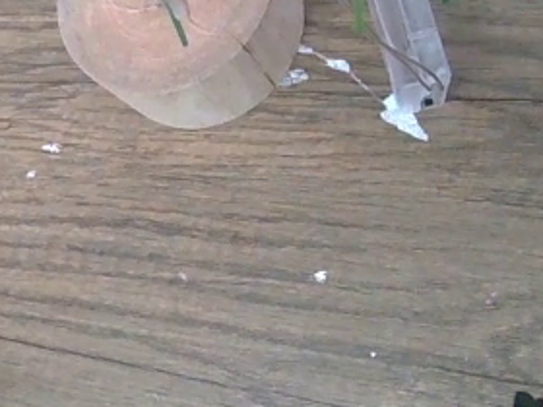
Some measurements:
By my estimate, pixel x=163, y=289 is 12.9 inches from the camera.
The photo places pixel x=255, y=88 at a depth of 12.5 inches.
Looking through the camera, pixel x=334, y=179 is about 12.5 inches away.
